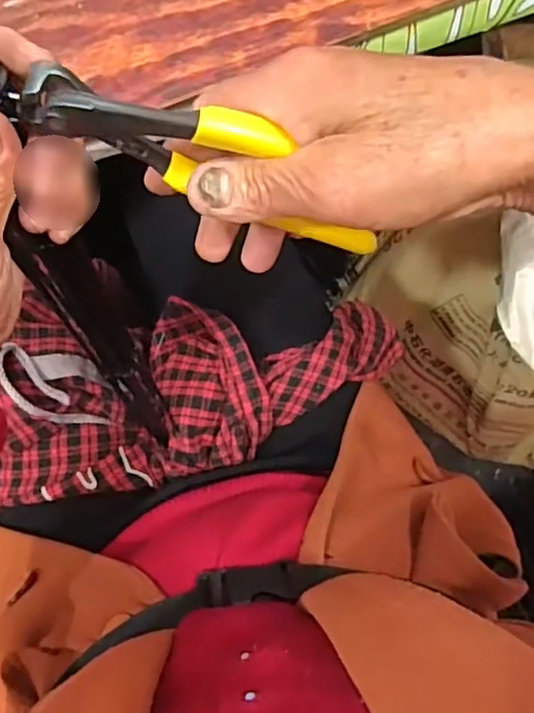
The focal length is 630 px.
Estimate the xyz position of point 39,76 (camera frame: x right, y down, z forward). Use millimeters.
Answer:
(-75, -92, 205)

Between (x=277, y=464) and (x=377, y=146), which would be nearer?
(x=377, y=146)

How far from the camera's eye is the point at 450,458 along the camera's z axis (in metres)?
1.178

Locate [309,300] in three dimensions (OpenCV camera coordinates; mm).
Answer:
(39, -53, 602)

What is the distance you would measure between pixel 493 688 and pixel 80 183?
0.780ft

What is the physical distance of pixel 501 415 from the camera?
923mm

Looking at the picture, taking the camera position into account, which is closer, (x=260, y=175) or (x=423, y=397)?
(x=260, y=175)

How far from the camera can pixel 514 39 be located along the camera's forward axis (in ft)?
2.173

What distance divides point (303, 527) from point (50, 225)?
0.770ft

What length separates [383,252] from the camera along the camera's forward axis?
101.6 cm

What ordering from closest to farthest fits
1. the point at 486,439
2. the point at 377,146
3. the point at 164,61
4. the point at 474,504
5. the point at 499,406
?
the point at 377,146 → the point at 164,61 → the point at 474,504 → the point at 499,406 → the point at 486,439

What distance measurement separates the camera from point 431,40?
0.424 meters

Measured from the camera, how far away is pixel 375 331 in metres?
0.552

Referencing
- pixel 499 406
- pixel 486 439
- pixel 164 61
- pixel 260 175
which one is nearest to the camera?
pixel 260 175

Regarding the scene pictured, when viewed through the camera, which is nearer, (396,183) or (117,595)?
(396,183)

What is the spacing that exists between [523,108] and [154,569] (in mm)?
315

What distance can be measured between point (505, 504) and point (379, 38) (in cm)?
94.9

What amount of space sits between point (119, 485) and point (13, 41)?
0.360 m

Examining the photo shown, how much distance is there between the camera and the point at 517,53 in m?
0.658

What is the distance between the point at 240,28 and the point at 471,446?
894 millimetres

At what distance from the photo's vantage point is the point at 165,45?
1.226 feet

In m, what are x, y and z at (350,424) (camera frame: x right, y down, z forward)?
(0.062, 0.051, 0.477)

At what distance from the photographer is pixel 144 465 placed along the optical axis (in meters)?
0.509
